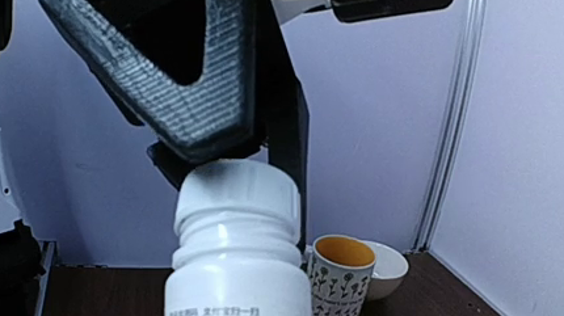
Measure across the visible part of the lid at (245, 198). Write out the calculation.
Real size ≈ 2.7 cm
Opposite edges: (180, 195), (299, 201)
Size in the image = sqrt((299 - 180)^2 + (201 - 195)^2) = 119 px
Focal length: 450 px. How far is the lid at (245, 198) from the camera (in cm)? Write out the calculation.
Distance from the camera = focal length * real size / size in the image = 450 * 2.7 / 119 = 10.2 cm
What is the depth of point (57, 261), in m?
0.688
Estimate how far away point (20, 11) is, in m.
0.576
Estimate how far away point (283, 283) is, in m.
0.083
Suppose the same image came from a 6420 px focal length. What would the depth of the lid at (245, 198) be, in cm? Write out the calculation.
Distance from the camera = focal length * real size / size in the image = 6420 * 2.7 / 119 = 145.7 cm
